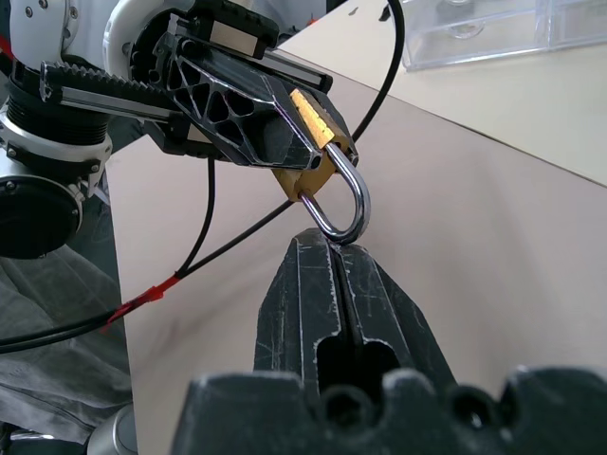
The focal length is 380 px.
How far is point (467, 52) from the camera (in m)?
0.407
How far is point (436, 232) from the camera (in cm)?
27.3
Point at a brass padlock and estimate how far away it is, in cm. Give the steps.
Location: (318, 142)
Opposite edges: (288, 197), (350, 142)
Span in the image = sqrt((350 - 288)**2 + (197 - 142)**2) = 83 px
True span ~ 2.1 cm
Depth = focal length * true span / span in the image = 380 * 2.1 / 83 = 9.6 cm
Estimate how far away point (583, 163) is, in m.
0.261
